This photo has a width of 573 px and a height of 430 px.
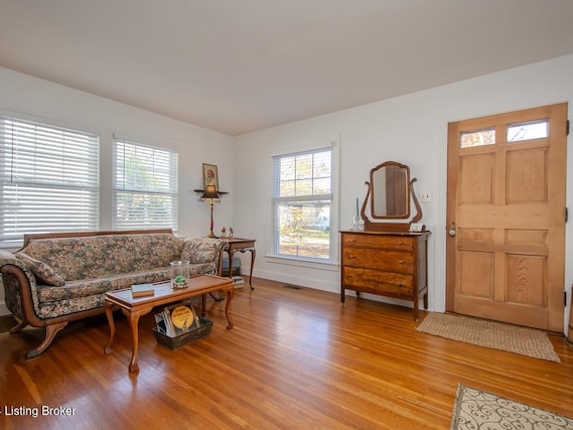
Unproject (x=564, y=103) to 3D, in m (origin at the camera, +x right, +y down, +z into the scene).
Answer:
(2.57, -1.03, 2.68)

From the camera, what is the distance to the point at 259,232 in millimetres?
5085

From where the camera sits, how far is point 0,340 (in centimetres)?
243

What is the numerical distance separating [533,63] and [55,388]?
15.4 feet

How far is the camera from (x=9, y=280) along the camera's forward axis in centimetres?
233

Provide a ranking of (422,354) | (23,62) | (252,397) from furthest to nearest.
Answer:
(23,62) → (422,354) → (252,397)

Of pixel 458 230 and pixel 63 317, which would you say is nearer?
pixel 63 317

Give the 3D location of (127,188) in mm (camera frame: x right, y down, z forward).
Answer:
(-2186, -360, 3968)

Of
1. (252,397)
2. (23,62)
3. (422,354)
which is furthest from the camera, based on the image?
(23,62)

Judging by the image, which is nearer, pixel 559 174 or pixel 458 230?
pixel 559 174

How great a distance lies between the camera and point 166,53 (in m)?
2.68

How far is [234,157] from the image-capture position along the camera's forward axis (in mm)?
5478

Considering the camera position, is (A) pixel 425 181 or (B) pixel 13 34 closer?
(B) pixel 13 34

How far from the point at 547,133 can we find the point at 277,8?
2721 mm

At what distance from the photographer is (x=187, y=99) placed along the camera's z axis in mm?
3724

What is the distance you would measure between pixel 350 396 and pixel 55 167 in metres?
3.80

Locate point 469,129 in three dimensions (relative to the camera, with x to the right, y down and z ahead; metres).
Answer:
(1.98, -0.93, 3.14)

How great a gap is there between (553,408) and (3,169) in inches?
194

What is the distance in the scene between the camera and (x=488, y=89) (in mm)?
3033

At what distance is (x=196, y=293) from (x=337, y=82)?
8.71 feet

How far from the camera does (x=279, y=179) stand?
16.1ft

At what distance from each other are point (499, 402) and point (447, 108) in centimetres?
285

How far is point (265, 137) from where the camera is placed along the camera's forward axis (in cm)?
502
